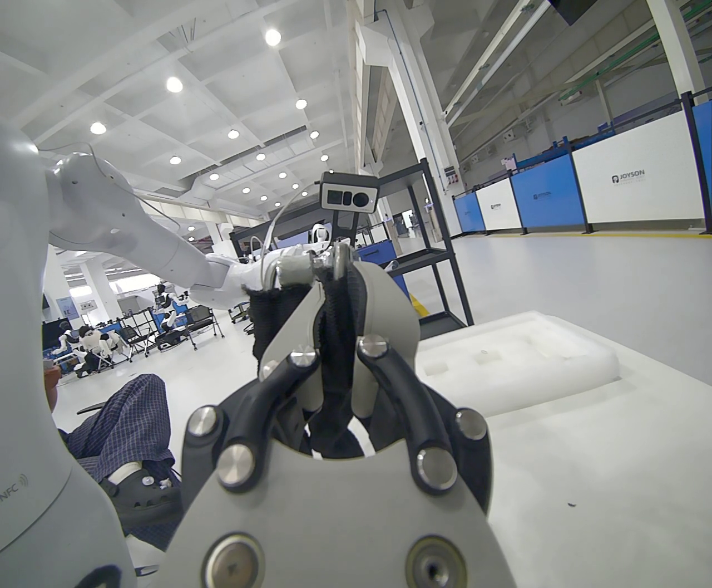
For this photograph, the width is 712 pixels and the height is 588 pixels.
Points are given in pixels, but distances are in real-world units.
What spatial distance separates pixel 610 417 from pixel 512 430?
0.117 meters

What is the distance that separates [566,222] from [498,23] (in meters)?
3.391

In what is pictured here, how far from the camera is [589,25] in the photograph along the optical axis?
3563 mm

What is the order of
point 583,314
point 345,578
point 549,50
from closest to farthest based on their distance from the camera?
point 345,578 → point 583,314 → point 549,50

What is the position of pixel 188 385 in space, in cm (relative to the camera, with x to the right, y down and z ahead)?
(-170.2, 108.4, 287.6)

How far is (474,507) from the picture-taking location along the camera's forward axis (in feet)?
0.174

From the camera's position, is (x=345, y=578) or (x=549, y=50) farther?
(x=549, y=50)

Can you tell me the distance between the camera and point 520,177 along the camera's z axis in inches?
166.91

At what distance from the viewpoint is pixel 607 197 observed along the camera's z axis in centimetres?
296.9

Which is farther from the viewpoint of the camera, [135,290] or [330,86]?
[135,290]

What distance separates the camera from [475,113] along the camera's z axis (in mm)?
5582

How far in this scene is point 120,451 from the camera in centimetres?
57.4

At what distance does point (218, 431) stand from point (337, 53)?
17.626ft

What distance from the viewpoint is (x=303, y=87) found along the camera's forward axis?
14.765 feet

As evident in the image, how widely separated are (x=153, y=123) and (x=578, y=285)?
579.1cm

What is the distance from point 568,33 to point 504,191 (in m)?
2.772

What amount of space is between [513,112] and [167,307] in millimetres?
7929

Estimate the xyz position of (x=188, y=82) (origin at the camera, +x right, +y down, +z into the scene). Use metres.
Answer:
(-2.128, -2.760, 3.466)

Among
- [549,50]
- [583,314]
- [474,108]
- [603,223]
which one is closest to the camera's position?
[583,314]

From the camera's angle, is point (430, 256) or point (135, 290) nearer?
point (430, 256)

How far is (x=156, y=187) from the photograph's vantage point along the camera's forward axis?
17.666 ft

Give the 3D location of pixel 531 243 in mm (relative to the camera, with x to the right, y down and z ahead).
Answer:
(2841, -644, 3930)

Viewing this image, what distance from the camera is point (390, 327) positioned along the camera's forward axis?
3.70 inches
